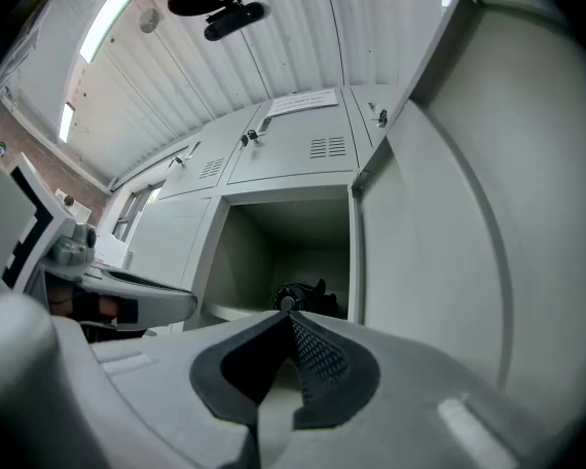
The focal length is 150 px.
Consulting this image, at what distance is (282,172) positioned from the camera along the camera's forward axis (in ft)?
0.900

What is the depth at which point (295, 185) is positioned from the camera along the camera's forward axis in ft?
0.826

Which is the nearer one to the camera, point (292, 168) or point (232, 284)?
point (292, 168)

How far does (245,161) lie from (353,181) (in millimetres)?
241

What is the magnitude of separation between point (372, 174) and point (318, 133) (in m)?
0.192

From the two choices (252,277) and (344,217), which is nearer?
(344,217)

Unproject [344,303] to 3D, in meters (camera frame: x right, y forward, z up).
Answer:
(0.177, 0.488, -0.237)

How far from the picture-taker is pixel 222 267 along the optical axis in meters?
0.323

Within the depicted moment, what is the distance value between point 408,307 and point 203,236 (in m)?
0.306

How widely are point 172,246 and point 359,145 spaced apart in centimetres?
41.6

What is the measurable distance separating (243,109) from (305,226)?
0.521m

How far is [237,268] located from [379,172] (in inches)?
14.25

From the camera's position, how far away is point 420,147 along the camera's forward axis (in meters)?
0.085

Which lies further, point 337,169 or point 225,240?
point 225,240

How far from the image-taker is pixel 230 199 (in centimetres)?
29.8

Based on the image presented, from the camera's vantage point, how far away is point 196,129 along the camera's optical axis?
4.844 feet

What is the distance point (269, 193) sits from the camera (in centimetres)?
27.0

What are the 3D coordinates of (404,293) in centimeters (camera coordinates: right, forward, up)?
(8.7, 10.1, -4.6)

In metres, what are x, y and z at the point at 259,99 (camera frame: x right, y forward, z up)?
(-0.328, 1.229, 1.328)

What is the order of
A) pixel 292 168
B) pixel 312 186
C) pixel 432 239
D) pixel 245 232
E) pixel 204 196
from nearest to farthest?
pixel 432 239
pixel 312 186
pixel 292 168
pixel 204 196
pixel 245 232

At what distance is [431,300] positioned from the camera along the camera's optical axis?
0.069 m

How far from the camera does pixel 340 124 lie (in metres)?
0.293

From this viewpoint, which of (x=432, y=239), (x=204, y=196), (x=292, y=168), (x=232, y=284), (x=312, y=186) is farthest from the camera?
(x=232, y=284)
